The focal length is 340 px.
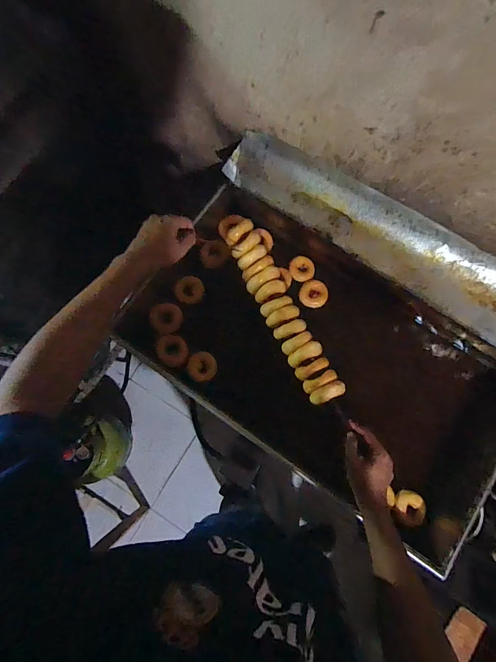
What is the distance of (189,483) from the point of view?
4.699ft

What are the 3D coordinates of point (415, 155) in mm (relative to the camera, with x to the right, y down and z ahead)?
(296, -310, 606)

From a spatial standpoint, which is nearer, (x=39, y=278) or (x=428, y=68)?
(x=428, y=68)

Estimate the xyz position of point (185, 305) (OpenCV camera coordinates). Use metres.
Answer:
(-0.159, -0.066, 0.880)

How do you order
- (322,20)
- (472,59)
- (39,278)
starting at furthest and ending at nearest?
(39,278), (322,20), (472,59)

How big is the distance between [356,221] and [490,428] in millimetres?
545

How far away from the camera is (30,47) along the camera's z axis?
0.612 m

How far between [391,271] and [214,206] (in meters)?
0.463

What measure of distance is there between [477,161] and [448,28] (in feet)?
0.667

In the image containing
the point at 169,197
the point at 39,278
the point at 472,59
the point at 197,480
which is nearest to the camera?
the point at 472,59

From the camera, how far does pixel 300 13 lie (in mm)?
507

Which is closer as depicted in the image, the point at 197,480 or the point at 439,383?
the point at 439,383

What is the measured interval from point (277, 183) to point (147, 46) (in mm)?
445

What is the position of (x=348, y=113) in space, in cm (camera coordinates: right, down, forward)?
(17.8, -38.6, 60.9)

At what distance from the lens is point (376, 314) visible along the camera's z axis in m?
0.834

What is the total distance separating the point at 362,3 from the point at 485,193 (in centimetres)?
35.6

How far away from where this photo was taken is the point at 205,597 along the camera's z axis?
28.6 cm

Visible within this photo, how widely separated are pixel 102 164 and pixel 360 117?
0.621 m

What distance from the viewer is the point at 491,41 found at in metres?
0.418

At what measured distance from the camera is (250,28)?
22.34 inches

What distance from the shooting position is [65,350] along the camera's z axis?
0.476 metres

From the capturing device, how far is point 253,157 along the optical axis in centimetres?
81.0
